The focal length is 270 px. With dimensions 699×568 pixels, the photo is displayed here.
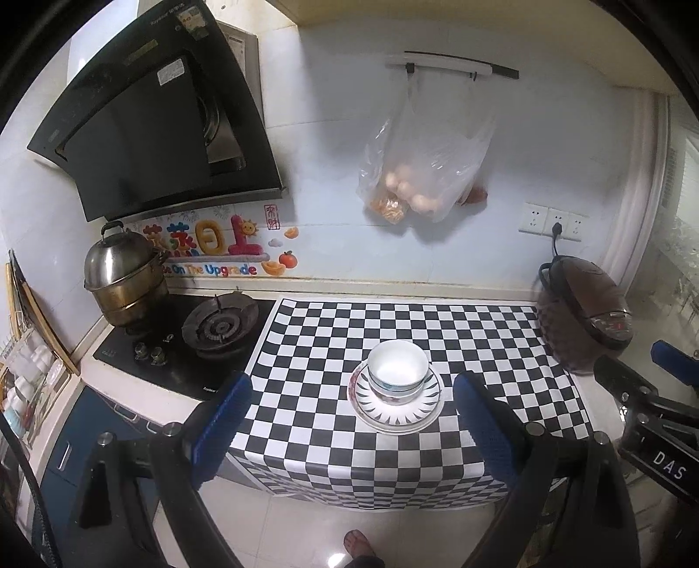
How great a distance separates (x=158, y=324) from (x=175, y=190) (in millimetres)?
505

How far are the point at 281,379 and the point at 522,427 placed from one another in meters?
0.586

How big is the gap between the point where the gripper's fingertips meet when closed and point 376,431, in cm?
42.4

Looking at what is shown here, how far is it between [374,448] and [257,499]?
924 millimetres

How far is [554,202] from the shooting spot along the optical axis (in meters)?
0.573

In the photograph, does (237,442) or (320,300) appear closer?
(237,442)

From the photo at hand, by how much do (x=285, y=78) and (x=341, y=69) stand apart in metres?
0.140

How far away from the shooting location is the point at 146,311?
2.168 ft

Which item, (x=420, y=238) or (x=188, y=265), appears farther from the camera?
(x=188, y=265)

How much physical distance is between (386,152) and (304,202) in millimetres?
278

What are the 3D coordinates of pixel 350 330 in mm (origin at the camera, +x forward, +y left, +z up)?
(721, 3, -92)

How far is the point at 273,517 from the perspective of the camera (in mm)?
846

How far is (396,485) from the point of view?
42.1 cm

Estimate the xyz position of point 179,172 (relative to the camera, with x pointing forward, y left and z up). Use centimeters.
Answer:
(44.2, 36.9, 26.6)

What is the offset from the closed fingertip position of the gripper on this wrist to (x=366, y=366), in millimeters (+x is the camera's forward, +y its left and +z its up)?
(432, -34, -116)

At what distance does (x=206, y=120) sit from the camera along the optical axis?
452mm

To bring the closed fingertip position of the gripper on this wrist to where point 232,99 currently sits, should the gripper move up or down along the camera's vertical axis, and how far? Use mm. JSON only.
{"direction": "up", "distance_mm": 428}

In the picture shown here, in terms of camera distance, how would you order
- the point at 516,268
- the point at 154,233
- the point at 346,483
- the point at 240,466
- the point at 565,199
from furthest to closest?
the point at 154,233 > the point at 516,268 > the point at 565,199 > the point at 240,466 > the point at 346,483

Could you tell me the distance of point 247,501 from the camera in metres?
0.900

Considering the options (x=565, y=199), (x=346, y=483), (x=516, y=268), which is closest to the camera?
(x=346, y=483)

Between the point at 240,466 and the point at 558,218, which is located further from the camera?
the point at 558,218

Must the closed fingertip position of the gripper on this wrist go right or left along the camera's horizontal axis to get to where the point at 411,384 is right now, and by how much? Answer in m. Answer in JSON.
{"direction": "right", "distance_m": 0.105}

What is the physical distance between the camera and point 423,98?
1.532 ft

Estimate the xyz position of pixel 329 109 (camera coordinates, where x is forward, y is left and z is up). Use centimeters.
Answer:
(53.3, 5.4, 45.2)

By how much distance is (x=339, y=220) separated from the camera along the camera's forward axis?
725 millimetres

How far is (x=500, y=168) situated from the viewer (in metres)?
0.557

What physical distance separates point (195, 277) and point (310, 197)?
585 millimetres
